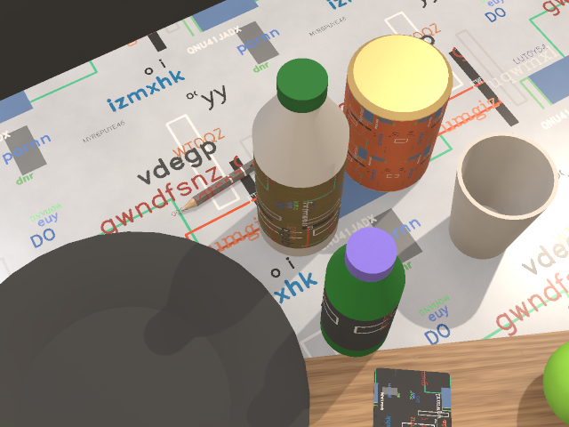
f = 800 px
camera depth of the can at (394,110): 21 inches
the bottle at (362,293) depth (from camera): 19 inches
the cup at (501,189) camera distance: 24 inches
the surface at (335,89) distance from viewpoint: 27 inches
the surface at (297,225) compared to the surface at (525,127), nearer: The surface at (297,225)
